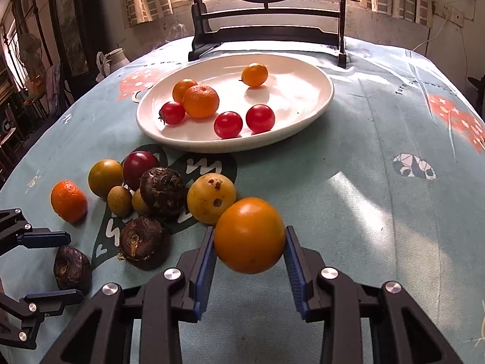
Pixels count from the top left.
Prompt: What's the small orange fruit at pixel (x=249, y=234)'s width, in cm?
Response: Roughly 3.8 cm.

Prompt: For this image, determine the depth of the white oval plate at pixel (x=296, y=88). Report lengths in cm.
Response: Roughly 28.9 cm.

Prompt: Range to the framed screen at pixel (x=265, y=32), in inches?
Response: Roughly 16.9 in.

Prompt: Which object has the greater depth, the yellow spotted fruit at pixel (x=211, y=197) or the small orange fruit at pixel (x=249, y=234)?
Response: The yellow spotted fruit.

